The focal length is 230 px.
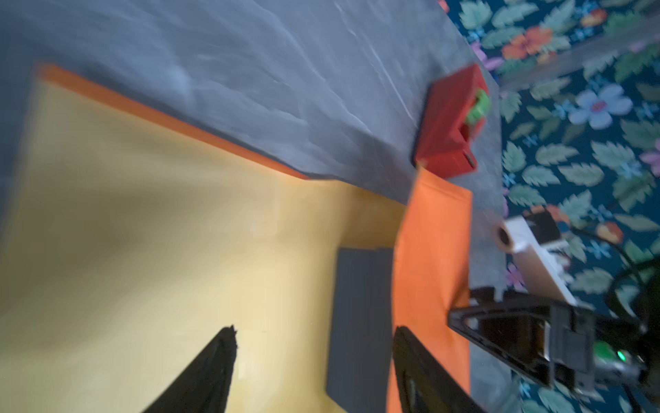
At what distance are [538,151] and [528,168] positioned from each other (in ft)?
0.143

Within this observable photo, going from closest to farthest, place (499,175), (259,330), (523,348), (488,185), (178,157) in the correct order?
(178,157), (259,330), (523,348), (488,185), (499,175)

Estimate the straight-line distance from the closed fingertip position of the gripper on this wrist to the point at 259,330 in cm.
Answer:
10.2

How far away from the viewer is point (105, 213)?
12.9 cm

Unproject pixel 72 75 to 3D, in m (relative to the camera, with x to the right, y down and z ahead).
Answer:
(-0.133, -0.068, 0.125)

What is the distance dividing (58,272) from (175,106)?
0.108m

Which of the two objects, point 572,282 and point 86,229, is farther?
point 572,282

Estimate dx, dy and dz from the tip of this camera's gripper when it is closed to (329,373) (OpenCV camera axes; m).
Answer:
(0.013, 0.091, 0.118)

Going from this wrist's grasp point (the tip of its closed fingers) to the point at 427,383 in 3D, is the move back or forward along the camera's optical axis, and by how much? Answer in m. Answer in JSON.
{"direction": "back", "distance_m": 0.022}

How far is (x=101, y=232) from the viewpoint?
0.420ft

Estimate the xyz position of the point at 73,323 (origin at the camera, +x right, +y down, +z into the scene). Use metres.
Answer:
(-0.127, 0.056, 0.119)

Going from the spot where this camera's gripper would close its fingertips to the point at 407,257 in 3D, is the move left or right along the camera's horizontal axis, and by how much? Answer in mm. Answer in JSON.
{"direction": "right", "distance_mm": 69}

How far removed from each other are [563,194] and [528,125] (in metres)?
0.193

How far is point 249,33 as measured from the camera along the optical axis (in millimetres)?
190

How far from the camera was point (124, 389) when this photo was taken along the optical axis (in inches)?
5.11

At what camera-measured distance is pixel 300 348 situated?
0.200 metres

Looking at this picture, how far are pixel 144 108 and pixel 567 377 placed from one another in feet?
1.196

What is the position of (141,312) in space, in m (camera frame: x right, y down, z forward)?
(-0.104, 0.057, 0.136)

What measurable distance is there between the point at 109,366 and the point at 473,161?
15.22 inches

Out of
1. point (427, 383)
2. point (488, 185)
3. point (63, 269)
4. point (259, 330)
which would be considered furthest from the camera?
point (488, 185)

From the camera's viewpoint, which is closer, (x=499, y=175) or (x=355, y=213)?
(x=355, y=213)

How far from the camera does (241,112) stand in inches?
7.15

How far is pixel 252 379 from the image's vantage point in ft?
0.570

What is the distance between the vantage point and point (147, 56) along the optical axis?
0.146 m

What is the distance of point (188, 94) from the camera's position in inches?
6.26

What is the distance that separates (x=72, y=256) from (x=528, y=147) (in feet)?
2.900

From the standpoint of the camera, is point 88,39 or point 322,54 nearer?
point 88,39
